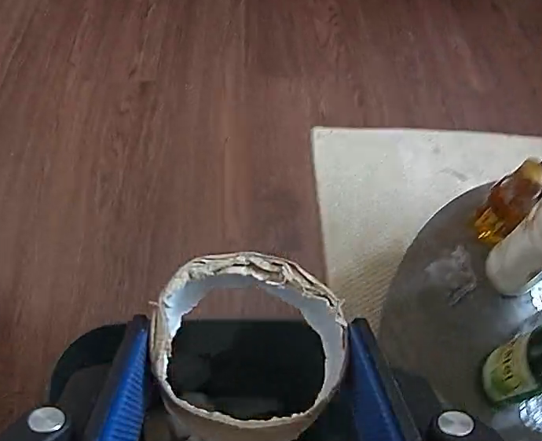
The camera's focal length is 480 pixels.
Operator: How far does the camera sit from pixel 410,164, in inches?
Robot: 28.9 in.
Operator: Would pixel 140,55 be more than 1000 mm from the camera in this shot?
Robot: No.
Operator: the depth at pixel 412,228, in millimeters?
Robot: 683 mm.
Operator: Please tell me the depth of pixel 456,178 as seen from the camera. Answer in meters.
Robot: 0.730 m.
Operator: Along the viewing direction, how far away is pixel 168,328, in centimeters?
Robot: 11.2 cm.
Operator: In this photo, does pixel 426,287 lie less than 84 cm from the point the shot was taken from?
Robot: Yes.
